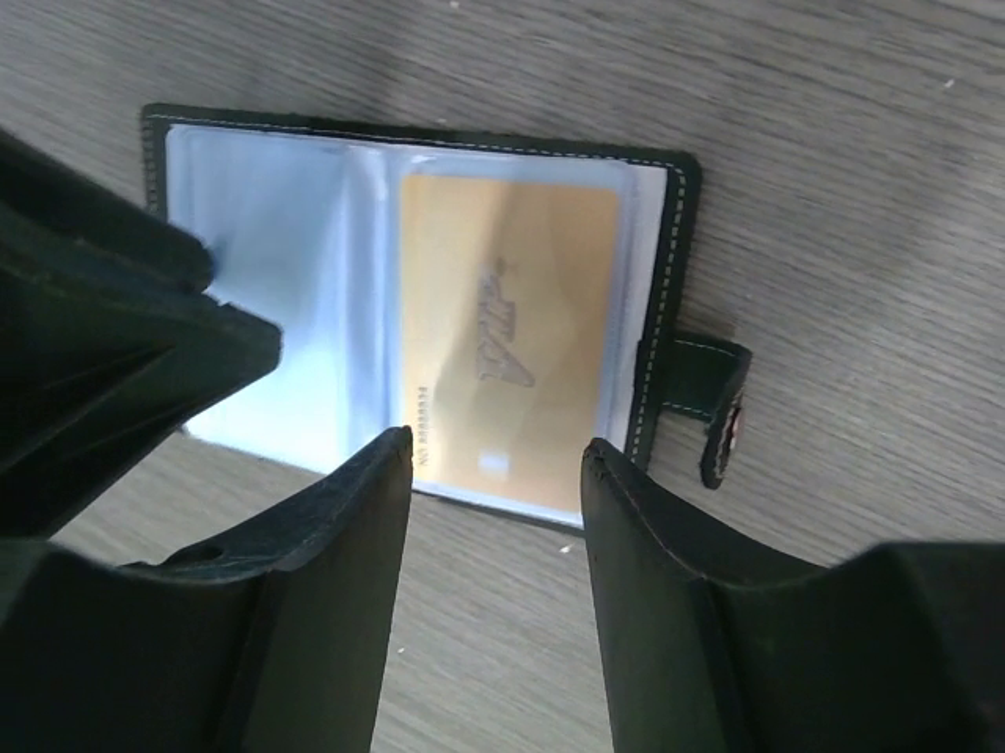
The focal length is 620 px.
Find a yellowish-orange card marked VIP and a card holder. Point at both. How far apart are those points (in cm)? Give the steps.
Yellowish-orange card marked VIP: at (507, 259), depth ≈ 14.9 cm
Card holder: at (473, 289), depth ≈ 15.4 cm
Offset across the image ≈ 1.1 cm
Depth offset = 15.4 − 14.9 = 0.5 cm
Total distance = √(offset across the image² + depth offset²) = √(1.1² + 0.5²) = 1.2 cm
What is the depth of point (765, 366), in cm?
14.6
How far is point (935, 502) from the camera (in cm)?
14.4
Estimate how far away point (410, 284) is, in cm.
16.0
